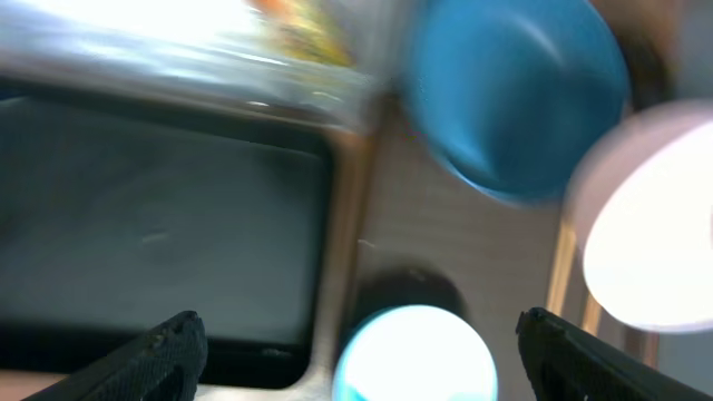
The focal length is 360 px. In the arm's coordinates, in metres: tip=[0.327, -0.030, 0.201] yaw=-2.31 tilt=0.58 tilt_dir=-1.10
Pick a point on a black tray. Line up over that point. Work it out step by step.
Black tray: at (164, 201)
Going straight down, the gripper lands at: (301, 264)
Gap right in the image ≈ -0.107 m
Gap up in the image ≈ 0.050 m
Image right, in the arm's axes = (cos(yaw), sin(yaw)) = (cos(-2.31), sin(-2.31)) = (-0.674, -0.739)
Image up, in the arm's axes = (-sin(yaw), cos(yaw)) = (0.739, -0.674)
Move = gap right * image right + gap up * image up = -0.107 * (-0.674, -0.739) + 0.050 * (0.739, -0.674) = (0.109, 0.045) m
New position = tip + move = (0.327, -0.030) + (0.109, 0.045) = (0.436, 0.015) m
Length of the move = sqrt(0.109^2 + 0.045^2) = 0.118 m
Lined up before the move (within 0.02 m)? 0.118 >= 0.02, so no
